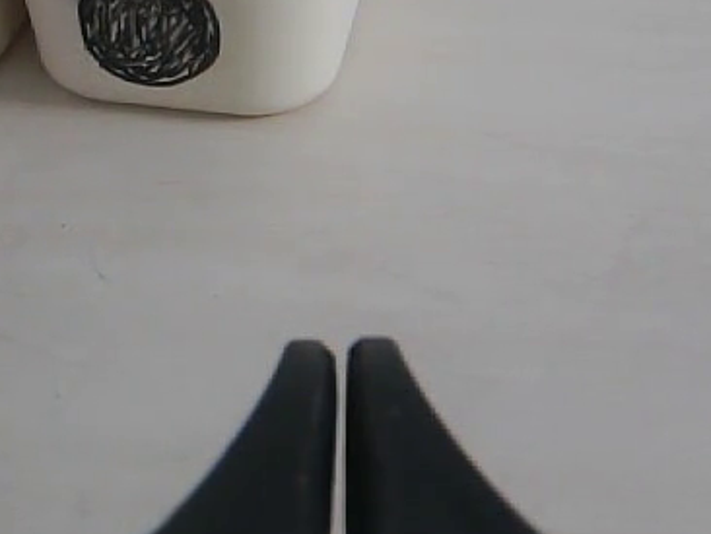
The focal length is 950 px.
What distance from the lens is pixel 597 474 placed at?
1.080ft

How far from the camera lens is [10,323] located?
371 millimetres

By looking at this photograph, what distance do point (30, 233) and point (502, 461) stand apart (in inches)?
8.54

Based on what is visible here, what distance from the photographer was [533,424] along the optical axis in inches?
13.51

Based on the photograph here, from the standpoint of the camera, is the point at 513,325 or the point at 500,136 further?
the point at 500,136

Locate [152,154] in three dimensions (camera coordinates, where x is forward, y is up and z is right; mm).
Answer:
(453, 54, -97)

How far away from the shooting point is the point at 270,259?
401 mm

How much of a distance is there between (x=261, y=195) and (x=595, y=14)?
10.48 inches

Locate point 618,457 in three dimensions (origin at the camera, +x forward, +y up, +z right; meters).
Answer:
(0.334, -0.063, 0.088)

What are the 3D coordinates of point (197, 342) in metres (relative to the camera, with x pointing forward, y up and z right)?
(0.366, -0.028, -0.059)

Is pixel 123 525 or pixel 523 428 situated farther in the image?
pixel 523 428

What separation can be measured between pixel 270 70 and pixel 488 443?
0.696 feet

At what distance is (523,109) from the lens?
1.611 feet

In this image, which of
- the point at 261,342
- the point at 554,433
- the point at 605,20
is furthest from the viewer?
the point at 605,20

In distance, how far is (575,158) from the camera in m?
0.461

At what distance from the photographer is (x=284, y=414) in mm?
97

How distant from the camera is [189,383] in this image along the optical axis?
0.351 meters

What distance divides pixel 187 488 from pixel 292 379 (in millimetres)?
227

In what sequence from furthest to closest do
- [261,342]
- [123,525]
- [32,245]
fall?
[32,245] > [261,342] > [123,525]

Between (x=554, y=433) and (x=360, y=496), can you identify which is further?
(x=554, y=433)

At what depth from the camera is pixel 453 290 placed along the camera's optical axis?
0.391m

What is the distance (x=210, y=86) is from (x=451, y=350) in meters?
0.185

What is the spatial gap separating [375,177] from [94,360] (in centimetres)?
15.6
